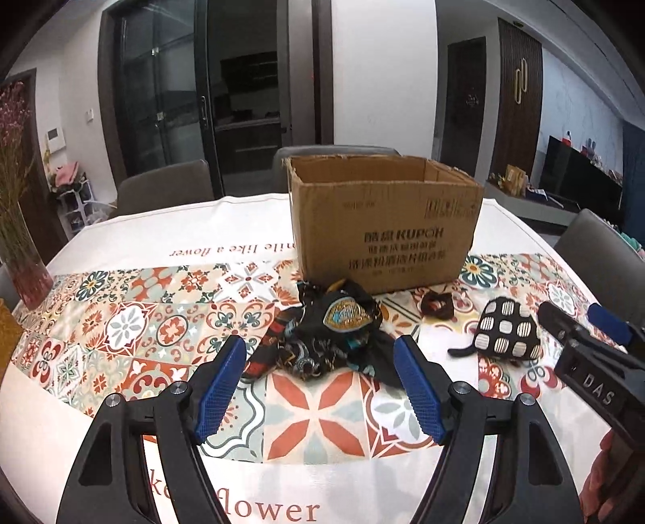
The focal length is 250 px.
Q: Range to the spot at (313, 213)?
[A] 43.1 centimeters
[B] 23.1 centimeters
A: [B]
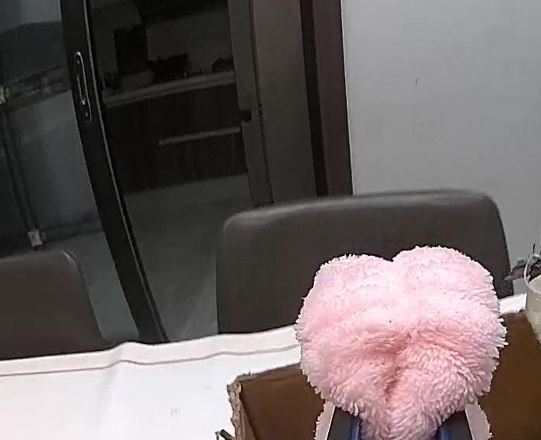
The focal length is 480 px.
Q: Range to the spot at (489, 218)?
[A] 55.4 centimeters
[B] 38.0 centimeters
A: [A]
